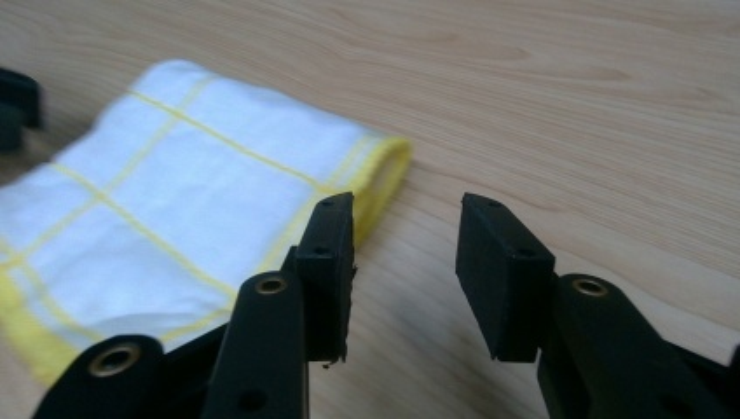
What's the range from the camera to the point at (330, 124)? ~14.6 cm
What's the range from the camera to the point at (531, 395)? ~10.9 cm
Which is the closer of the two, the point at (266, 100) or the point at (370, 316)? The point at (370, 316)
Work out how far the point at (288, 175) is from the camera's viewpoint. ~12.1 cm
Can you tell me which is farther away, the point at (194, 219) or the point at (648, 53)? The point at (648, 53)
